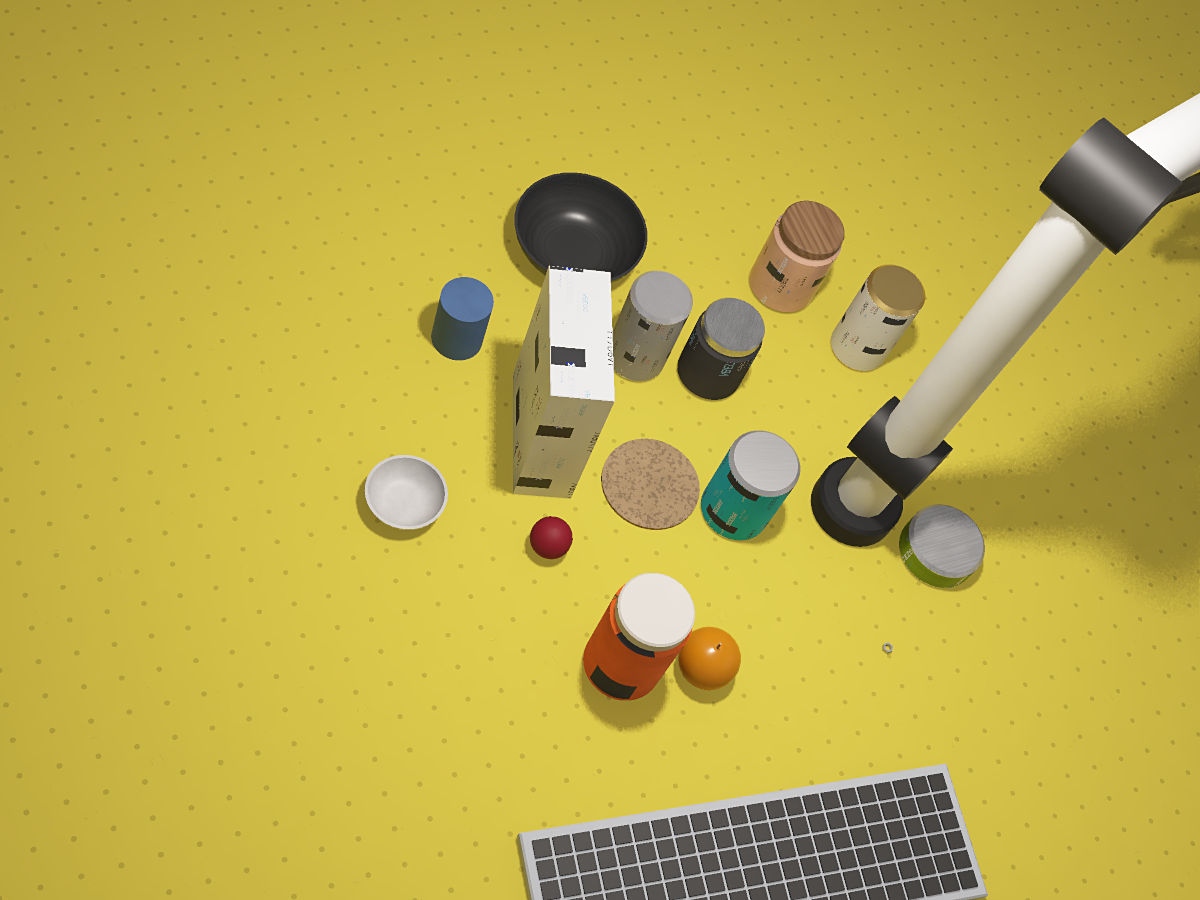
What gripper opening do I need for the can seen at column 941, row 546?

Close to 0.08 m.

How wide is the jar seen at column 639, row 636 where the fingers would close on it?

Close to 0.07 m.

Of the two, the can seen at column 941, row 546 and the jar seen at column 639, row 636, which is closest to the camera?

The jar is closest.

